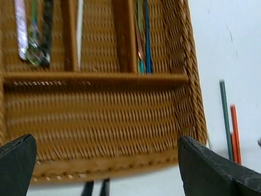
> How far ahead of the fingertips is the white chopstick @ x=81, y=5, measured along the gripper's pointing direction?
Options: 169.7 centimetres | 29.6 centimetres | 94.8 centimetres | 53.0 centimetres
29.6 centimetres
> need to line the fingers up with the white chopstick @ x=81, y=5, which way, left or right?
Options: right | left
left
